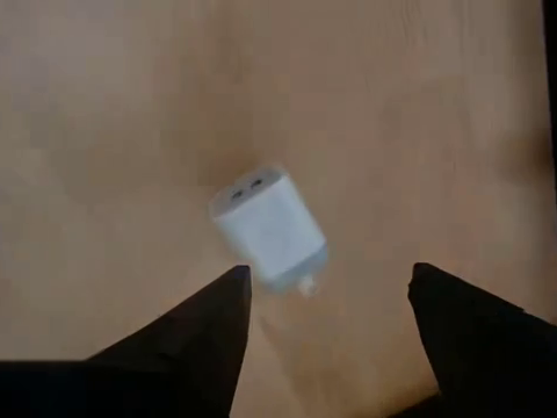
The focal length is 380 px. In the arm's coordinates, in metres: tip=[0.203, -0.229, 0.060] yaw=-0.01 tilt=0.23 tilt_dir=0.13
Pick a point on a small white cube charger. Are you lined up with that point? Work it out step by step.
Small white cube charger: at (268, 228)
Where the gripper would land: (303, 235)
Error right in the picture ≈ -0.013 m
Error up in the picture ≈ 0.005 m
Picture right, in the arm's axes = (cos(yaw), sin(yaw)) = (cos(-0.01), sin(-0.01)) = (1.000, -0.010)
Picture up, in the arm's axes = (-sin(yaw), cos(yaw)) = (0.010, 1.000)
Move = error right × picture right + error up × picture up = -0.013 × (1.000, -0.010) + 0.005 × (0.010, 1.000) = (-0.013, 0.005) m
Goal = tip + move = (0.203, -0.229) + (-0.013, 0.005) = (0.190, -0.224) m
Length of the move = √((-0.013)² + 0.005²) = 0.014 m
Lined up (within 0.02 m)? 0.014 < 0.02, so yes
